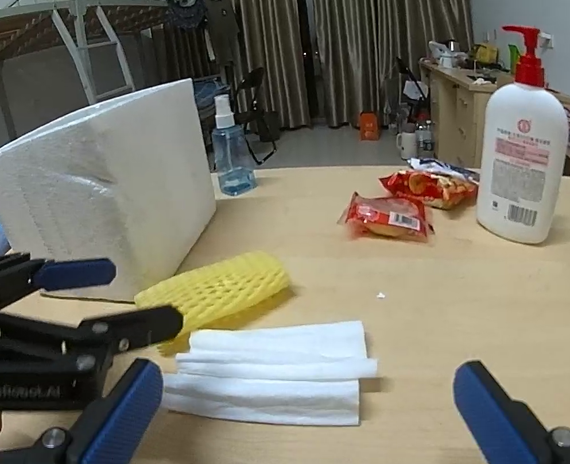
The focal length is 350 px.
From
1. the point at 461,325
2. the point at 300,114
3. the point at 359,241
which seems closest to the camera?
the point at 461,325

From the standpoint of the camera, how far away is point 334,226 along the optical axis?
34.7 cm

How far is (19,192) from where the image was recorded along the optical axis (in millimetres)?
240

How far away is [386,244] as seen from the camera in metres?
0.31

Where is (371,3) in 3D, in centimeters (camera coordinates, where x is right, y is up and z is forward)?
(77.7, 221.1, 279.8)

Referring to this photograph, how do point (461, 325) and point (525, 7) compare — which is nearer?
point (461, 325)

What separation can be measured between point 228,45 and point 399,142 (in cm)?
196.3

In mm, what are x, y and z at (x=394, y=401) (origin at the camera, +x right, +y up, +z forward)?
(60, -94, 173)

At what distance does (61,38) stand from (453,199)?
2966mm

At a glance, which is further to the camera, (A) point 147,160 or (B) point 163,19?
(B) point 163,19

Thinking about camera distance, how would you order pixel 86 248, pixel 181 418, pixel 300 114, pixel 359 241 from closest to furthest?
1. pixel 181 418
2. pixel 86 248
3. pixel 359 241
4. pixel 300 114

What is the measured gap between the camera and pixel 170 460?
15.7 cm

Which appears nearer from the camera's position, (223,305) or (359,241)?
(223,305)

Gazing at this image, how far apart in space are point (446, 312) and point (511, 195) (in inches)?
5.20

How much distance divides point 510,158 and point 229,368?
0.27 meters

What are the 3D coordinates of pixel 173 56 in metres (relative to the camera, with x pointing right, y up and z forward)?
(-1.285, 2.007, 3.511)

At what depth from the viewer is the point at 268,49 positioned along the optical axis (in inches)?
129.01

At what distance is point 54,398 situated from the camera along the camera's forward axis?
0.10m

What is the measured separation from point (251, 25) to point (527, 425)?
3819mm

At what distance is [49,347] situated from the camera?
0.12 metres

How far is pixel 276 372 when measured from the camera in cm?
18.3

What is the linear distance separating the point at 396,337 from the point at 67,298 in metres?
0.31

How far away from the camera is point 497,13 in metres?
1.91
